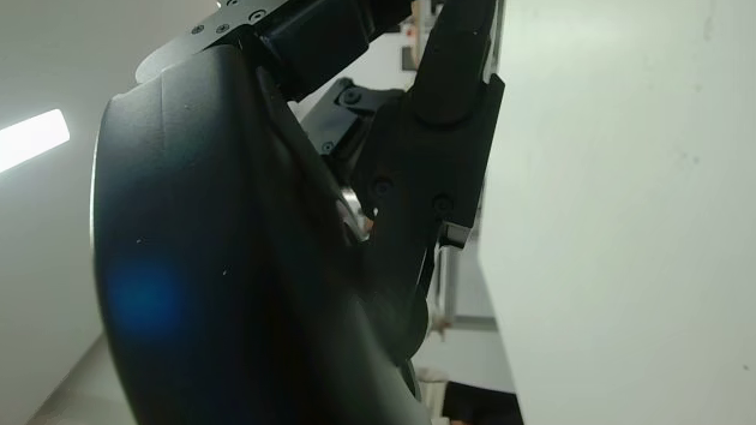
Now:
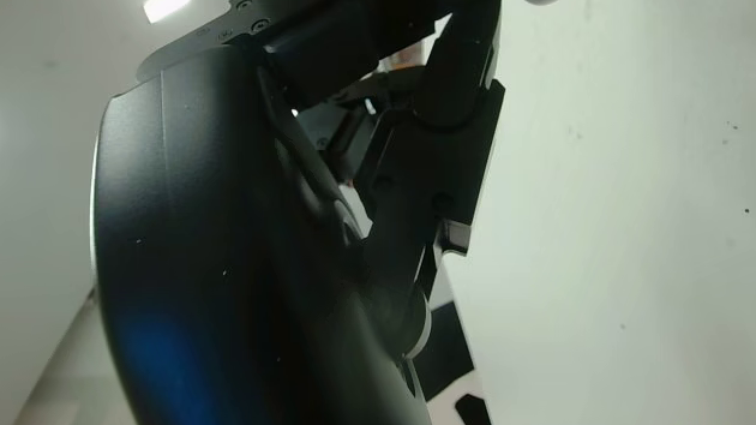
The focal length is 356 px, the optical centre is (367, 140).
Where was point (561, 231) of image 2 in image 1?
[738, 222]
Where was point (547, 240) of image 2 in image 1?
[715, 237]
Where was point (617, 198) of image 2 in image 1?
out of view
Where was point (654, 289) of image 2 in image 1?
out of view
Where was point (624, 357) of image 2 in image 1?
out of view
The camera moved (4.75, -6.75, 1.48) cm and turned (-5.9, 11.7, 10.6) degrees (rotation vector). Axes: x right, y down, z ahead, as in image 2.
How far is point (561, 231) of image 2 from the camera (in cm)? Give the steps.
In image 1: (738, 222)
Lens distortion: too large to triangulate
Depth ≈ 22.0 cm
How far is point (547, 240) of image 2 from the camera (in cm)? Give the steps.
In image 1: (715, 237)
Lens distortion: small
Corrected for the turn = (715, 237) rotated by (5.9, -11.7, -10.6) degrees = (599, 139)
Disparity in y = 139 - 240 = -101 px
Pixels from centre = 139 - 140 = -1 px
Depth = (focal length · move down - pixels from centre · move ahead) / disparity = (356 · (-6.75) - (-1) · 1.48) / (-101) = (-2403 - (-1.48)) / (-101) = -2401.52 / (-101) = 23.8 cm
